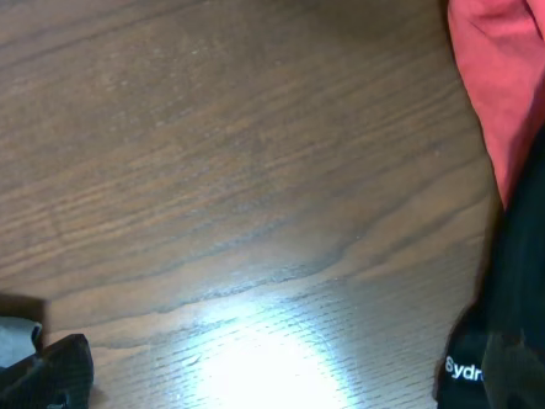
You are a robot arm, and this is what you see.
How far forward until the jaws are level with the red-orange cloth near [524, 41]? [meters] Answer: Roughly 0.173 m ahead of the tips.
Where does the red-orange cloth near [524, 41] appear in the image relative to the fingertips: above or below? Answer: In the image, the red-orange cloth near [524, 41] is above the fingertips.
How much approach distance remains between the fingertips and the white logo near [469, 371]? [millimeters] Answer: 117 mm from the fingertips.
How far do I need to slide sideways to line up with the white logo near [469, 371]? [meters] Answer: Looks like 0.116 m to the right.
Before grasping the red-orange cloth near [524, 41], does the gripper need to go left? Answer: No
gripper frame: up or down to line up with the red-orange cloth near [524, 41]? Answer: It's up.
